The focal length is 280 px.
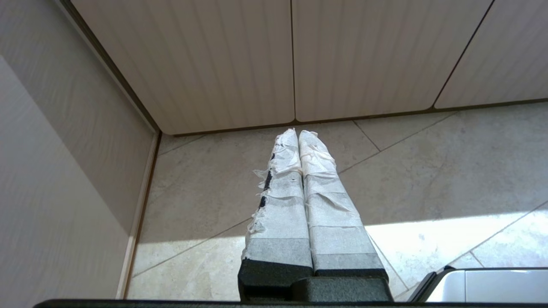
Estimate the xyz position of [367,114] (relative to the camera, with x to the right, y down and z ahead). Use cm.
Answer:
(29.1, -13.5, 86.2)

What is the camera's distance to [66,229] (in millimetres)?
526

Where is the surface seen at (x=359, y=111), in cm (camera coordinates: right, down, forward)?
(26.0, -14.2, 84.8)

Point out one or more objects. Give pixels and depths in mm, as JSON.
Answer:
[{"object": "cabinet", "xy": [239, 64], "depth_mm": 667}]

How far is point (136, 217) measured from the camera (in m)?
0.761

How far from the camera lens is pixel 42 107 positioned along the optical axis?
1.619 feet

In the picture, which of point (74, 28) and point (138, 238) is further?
point (138, 238)

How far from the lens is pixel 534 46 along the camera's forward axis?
0.673m

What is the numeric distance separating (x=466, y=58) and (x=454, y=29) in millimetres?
115

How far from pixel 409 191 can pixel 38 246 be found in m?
0.834

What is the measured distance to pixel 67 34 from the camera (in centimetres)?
56.4

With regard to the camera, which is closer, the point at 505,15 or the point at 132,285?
the point at 505,15

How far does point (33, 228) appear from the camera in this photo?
0.457 m

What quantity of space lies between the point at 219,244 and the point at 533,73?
966 mm

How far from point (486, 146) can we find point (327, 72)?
542mm

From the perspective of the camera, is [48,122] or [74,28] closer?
[48,122]

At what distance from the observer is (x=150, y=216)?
0.791 metres

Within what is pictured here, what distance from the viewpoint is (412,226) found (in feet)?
2.359
